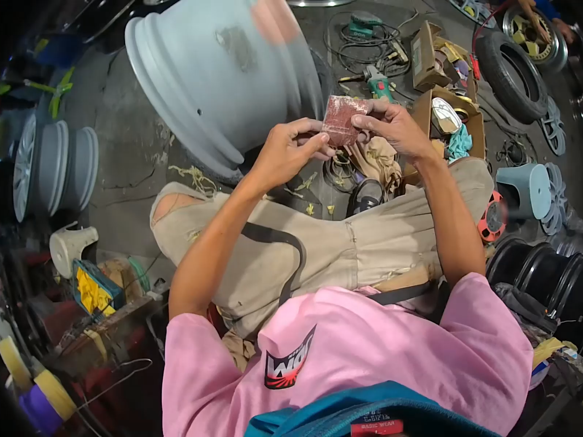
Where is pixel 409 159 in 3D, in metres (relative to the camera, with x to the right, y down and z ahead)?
(0.185, -0.096, 0.311)

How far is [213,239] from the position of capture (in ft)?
1.009

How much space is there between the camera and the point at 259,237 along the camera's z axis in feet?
1.362

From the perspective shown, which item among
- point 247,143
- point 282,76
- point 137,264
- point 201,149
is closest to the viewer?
point 282,76

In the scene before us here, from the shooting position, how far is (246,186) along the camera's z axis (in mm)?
301

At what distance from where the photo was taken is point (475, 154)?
0.576 m

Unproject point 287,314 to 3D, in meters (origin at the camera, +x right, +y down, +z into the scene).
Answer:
(-0.008, 0.151, 0.331)

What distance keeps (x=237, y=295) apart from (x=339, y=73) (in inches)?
31.30

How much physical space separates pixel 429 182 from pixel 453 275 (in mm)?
165

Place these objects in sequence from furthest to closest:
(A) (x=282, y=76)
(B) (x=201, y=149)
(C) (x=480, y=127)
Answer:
(C) (x=480, y=127)
(B) (x=201, y=149)
(A) (x=282, y=76)

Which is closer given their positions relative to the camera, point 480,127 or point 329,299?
point 329,299

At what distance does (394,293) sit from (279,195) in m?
0.486

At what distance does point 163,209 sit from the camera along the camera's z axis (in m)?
0.346

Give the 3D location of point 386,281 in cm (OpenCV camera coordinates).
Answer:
(16.5, 10.9, 35.5)

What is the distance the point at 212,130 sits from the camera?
0.325 m

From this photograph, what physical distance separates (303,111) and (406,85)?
60.9cm

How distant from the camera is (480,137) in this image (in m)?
0.555

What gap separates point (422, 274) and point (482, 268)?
11.9cm

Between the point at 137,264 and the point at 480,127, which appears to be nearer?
the point at 480,127

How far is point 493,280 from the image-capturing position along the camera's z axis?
668mm

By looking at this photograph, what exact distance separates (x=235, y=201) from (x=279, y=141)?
0.103m

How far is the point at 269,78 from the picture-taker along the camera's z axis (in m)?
0.293
